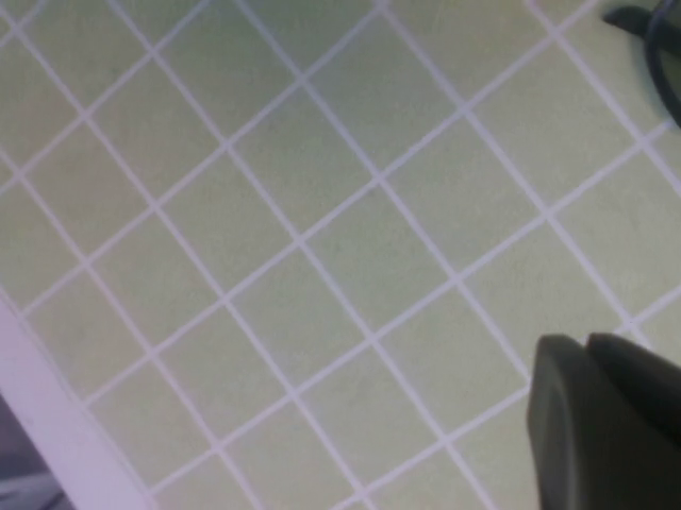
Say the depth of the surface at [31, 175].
29.7 cm.

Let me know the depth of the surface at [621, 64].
23.8 cm.

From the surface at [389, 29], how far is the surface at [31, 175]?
17.3 cm.

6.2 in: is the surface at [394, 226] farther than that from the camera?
Yes.

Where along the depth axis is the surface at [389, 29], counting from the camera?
25.6 cm.

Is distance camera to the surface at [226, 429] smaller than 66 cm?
Yes.

